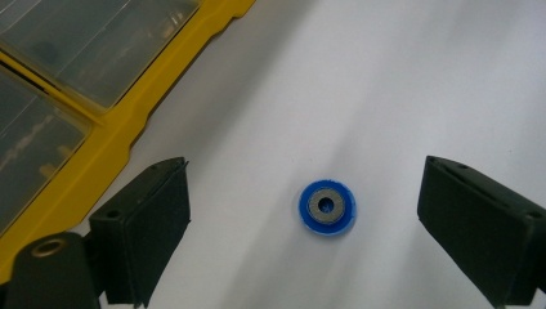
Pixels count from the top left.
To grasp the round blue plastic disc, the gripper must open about 3 cm.
